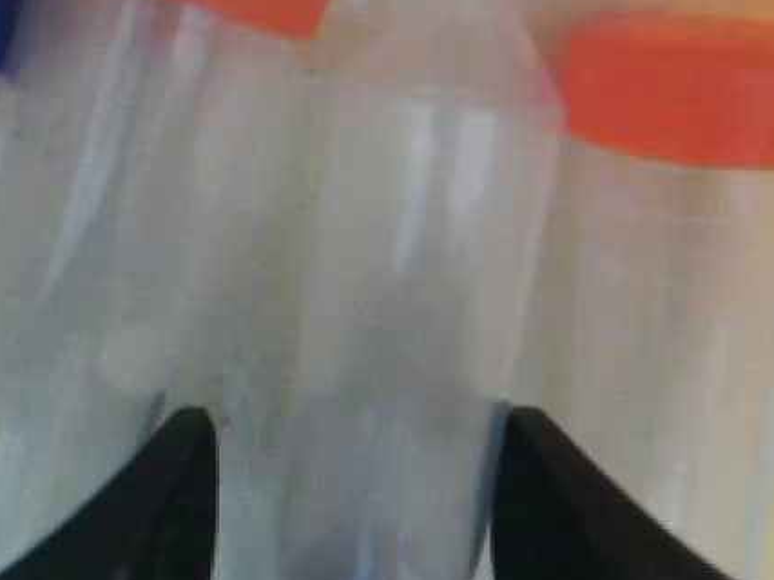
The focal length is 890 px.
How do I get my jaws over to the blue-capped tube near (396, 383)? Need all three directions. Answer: Right: 0.2 inches, up: 0.6 inches, back: 0.0 inches.
